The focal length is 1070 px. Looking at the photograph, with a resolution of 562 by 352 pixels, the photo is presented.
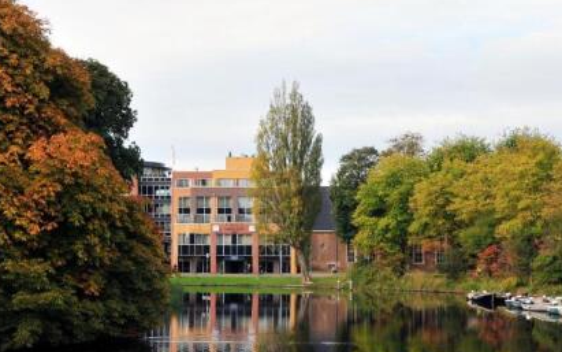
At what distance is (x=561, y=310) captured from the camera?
60013 mm

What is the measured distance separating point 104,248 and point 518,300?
3639 cm

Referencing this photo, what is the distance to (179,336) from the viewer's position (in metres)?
48.4

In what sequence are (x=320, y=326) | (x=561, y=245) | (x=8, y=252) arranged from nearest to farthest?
(x=8, y=252), (x=320, y=326), (x=561, y=245)

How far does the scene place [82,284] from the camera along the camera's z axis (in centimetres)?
3962

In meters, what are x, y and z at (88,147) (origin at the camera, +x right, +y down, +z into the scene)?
(-7.09, -1.06, 39.43)

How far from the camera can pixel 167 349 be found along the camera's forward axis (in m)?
42.2

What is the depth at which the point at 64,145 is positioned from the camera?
38.3 m

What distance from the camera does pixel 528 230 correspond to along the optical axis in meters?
76.0

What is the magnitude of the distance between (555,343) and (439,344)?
16.6 feet

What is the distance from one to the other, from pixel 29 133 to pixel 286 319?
79.6ft

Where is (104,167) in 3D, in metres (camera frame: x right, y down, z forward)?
(-6.60, -0.31, 40.14)

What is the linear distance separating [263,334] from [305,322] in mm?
8403

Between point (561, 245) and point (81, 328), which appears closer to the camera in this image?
point (81, 328)

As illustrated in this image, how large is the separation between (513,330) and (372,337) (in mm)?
8112

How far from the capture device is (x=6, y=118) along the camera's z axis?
128 ft

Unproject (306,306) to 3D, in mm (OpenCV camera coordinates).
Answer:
(1787, 8939, 73708)

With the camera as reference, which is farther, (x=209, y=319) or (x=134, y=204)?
(x=209, y=319)

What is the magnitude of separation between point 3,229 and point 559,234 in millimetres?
43812

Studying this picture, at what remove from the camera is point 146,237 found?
144ft

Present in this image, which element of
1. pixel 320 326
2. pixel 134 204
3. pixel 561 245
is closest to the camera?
pixel 134 204

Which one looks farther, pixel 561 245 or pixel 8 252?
pixel 561 245

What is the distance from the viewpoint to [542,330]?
171 feet
